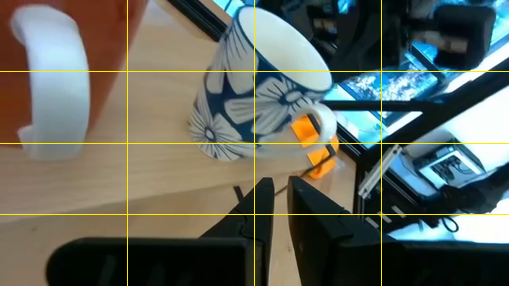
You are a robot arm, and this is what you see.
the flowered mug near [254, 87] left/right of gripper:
left
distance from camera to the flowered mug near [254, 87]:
159 millimeters
